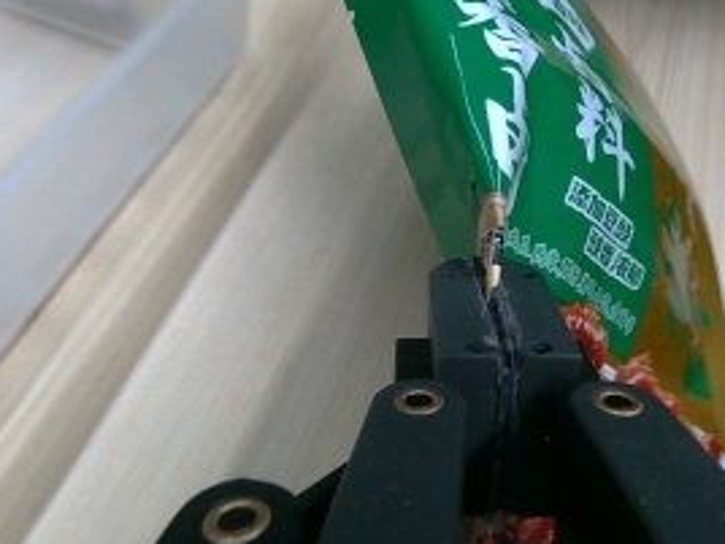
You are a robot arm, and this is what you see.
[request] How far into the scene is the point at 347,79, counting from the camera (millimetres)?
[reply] Approx. 231 millimetres
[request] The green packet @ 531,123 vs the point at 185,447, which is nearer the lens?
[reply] The green packet @ 531,123
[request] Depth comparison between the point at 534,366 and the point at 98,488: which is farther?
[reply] The point at 98,488
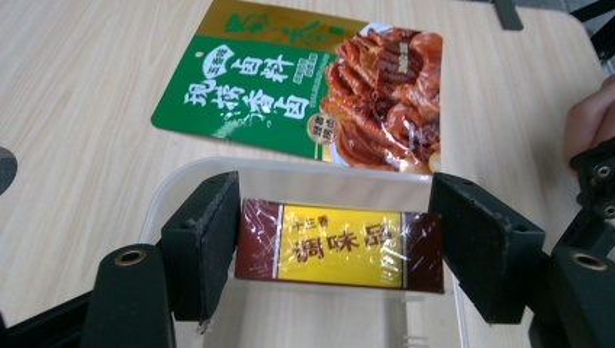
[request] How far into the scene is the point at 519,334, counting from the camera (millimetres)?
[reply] Approx. 200 millimetres
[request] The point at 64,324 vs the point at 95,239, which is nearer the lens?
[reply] The point at 64,324
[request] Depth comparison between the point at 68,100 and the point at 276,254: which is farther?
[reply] The point at 68,100
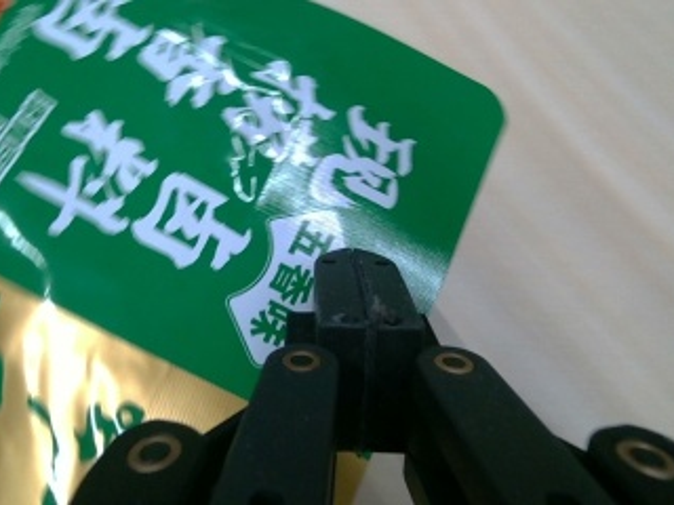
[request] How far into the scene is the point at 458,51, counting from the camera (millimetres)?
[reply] Approx. 155 millimetres
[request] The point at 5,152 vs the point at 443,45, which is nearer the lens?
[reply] The point at 5,152
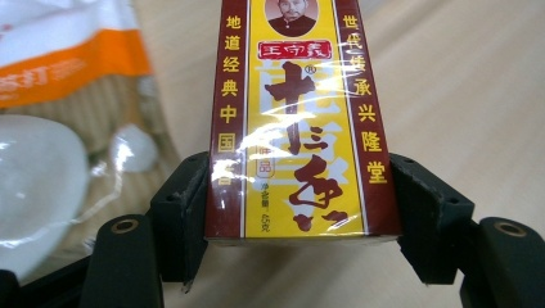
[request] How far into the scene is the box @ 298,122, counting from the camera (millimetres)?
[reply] Approx. 85 millimetres
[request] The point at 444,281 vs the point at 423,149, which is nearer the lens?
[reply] The point at 444,281
